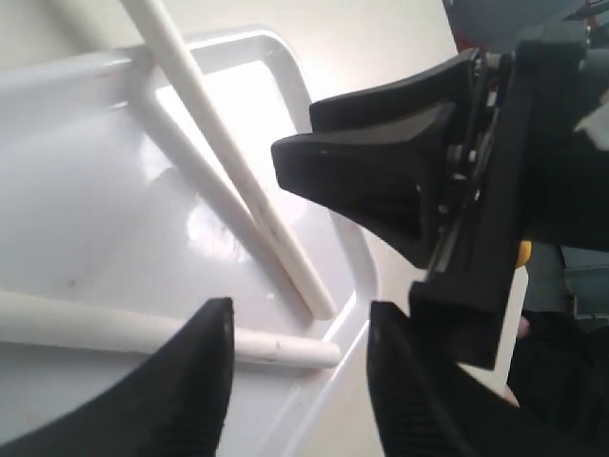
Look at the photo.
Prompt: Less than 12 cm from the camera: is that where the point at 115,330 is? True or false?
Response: false

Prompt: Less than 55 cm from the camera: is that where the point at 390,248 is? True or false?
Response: true

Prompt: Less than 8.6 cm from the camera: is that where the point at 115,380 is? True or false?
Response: false

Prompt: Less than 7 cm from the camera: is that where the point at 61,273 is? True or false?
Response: false

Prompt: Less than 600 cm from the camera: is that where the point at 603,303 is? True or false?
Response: true

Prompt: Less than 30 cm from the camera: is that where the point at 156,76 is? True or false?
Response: true

